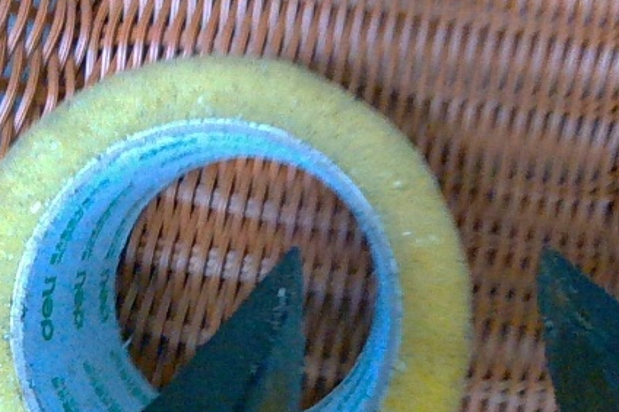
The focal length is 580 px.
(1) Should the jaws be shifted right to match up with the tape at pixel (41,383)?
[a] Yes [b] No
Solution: b
